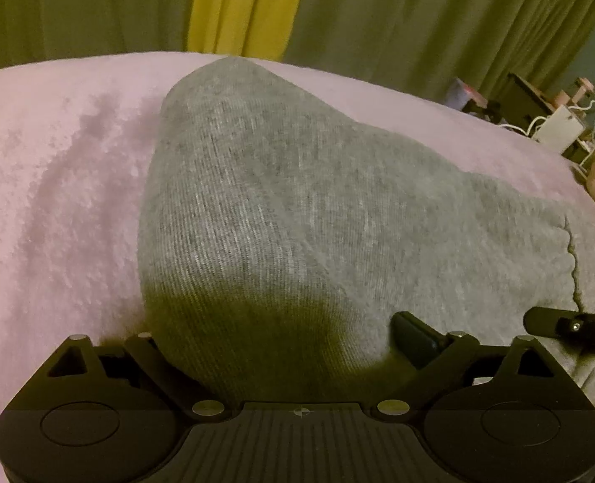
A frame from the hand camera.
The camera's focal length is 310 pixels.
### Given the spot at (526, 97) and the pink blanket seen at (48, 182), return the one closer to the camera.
Should be the pink blanket seen at (48, 182).

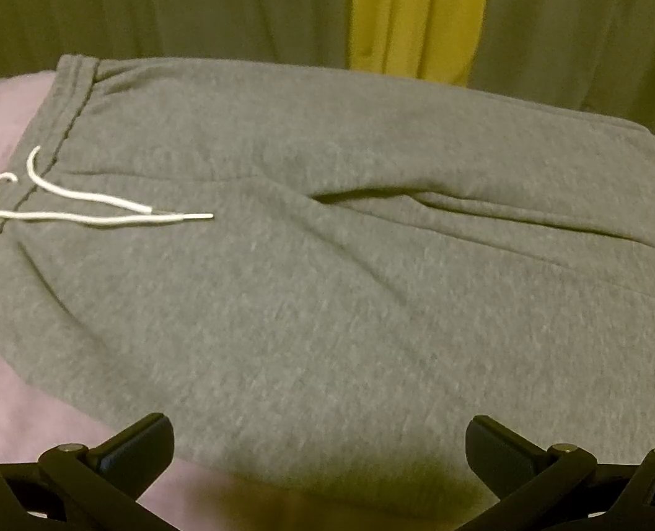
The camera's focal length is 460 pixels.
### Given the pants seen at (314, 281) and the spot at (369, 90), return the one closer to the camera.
Should be the pants seen at (314, 281).

